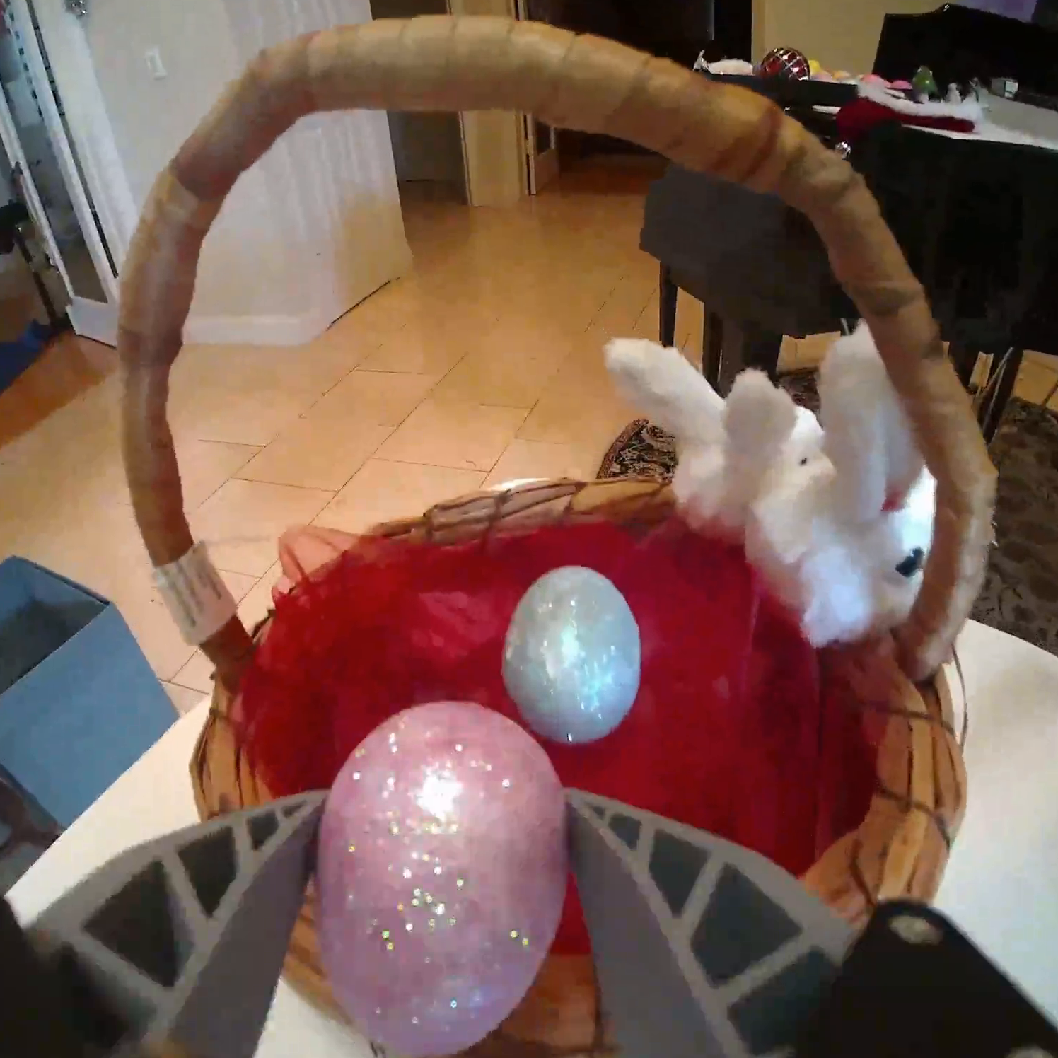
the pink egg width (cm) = 4.3
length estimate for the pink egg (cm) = 6.1
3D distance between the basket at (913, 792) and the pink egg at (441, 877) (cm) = 14.3
